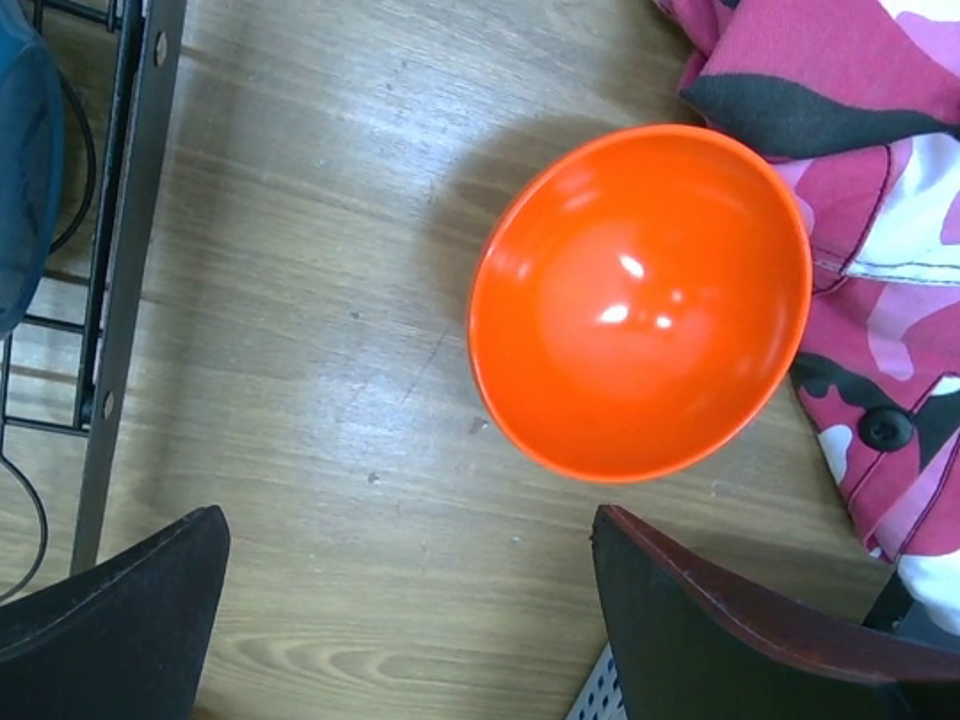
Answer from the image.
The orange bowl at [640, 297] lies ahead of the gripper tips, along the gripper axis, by 108mm.
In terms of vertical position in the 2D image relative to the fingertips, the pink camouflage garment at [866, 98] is further up.
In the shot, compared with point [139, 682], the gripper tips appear higher.
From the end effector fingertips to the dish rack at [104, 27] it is 180mm.
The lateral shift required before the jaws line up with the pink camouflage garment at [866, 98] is 134mm right.
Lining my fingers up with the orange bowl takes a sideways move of 78mm right.
